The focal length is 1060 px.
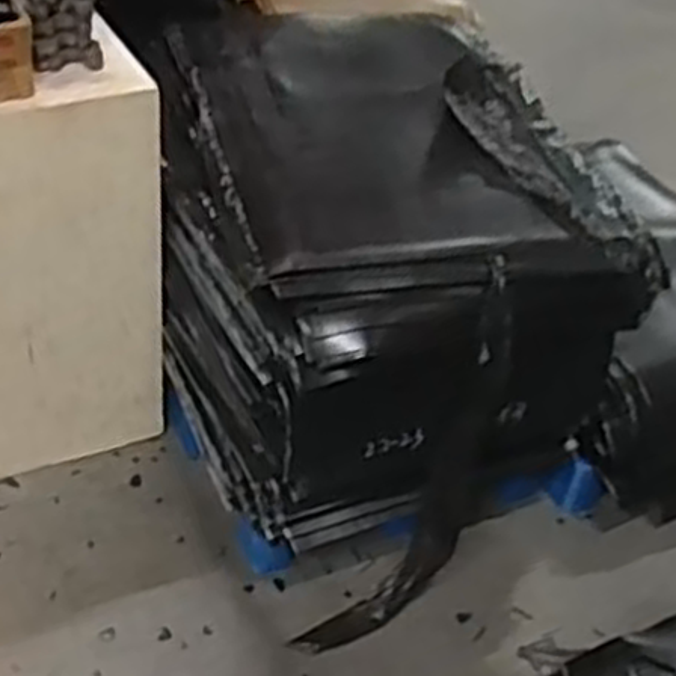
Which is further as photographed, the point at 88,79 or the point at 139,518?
the point at 139,518

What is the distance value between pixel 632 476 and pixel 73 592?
101.6cm

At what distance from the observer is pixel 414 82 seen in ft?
6.538

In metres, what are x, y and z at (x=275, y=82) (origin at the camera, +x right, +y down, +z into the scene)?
(-0.115, -0.440, 1.970)

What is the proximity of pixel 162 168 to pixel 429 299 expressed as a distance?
0.509 metres

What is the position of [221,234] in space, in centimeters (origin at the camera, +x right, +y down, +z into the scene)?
(-17.9, -15.3, 165.0)

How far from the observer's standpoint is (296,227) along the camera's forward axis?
1580 mm

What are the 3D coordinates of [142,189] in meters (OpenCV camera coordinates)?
(-0.317, -0.236, 1.757)

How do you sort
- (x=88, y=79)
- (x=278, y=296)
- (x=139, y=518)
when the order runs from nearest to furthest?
(x=278, y=296) < (x=88, y=79) < (x=139, y=518)

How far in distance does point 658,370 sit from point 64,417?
1078 mm

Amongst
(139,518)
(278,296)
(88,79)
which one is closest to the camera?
(278,296)

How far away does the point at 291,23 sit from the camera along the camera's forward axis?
218.4 centimetres

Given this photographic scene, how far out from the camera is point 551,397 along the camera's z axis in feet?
5.939

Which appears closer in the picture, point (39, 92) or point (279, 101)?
point (39, 92)

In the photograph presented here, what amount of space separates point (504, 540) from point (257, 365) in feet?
2.074

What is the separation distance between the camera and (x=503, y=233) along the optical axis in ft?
5.277

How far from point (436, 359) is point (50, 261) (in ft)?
2.114

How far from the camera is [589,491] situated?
1.969m

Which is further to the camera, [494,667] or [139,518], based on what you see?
[139,518]

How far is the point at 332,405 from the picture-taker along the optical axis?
156.4cm

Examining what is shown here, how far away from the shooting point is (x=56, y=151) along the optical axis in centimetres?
165.6

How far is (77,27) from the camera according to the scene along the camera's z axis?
169.1 cm

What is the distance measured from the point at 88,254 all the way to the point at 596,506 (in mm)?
1007
